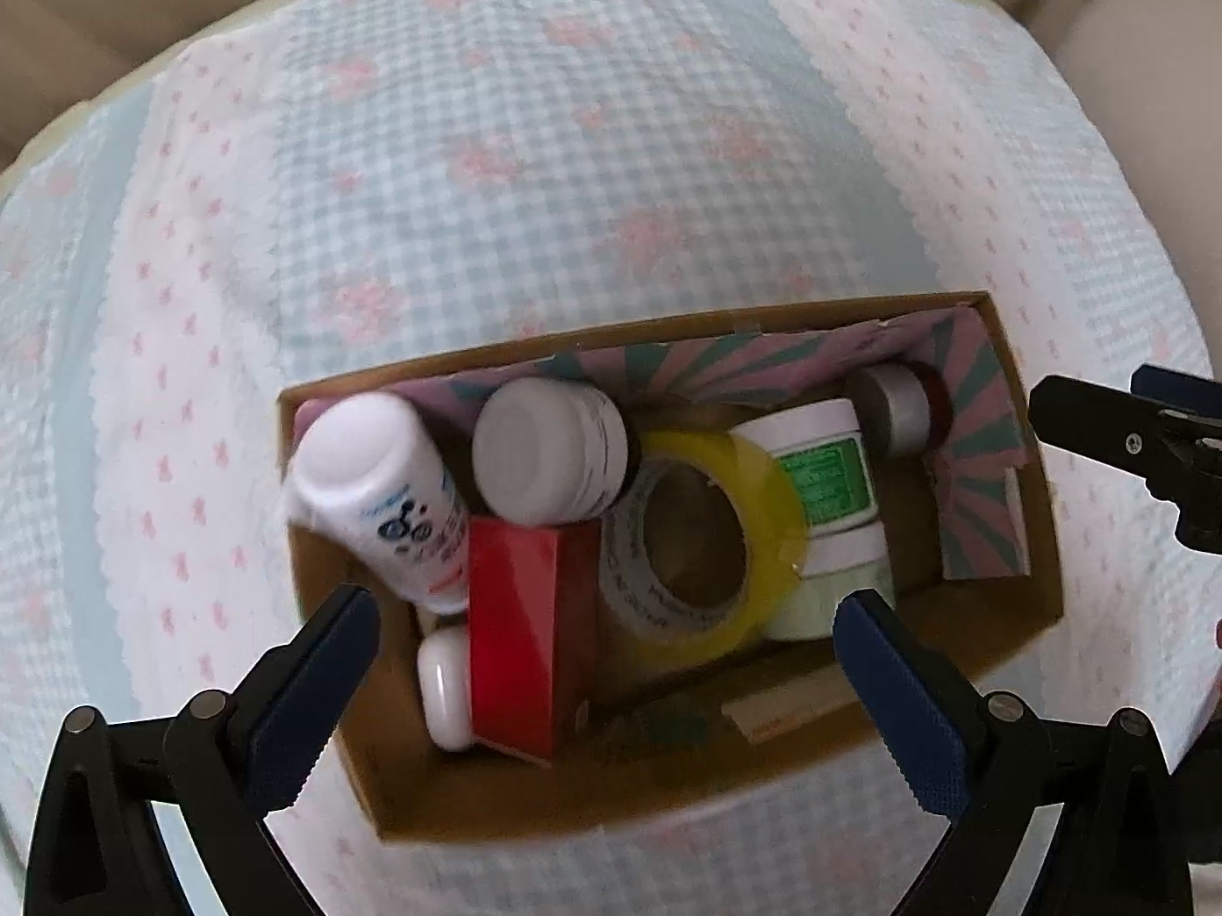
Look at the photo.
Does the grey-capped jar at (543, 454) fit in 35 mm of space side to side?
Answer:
nope
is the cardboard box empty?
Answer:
No, it has several items in it.
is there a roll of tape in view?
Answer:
Yes, there's a yellow roll of tape in the box.
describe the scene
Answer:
An open cardboard box sits on a light blue and white fabric with pink flowers and gingham checks. Inside are white bottles and jars, a red box, a yellow tape roll and a few other small containers. Black gripper fingers with dark blue pads reach in from the bottom, and another black mechanical part shows at the right.
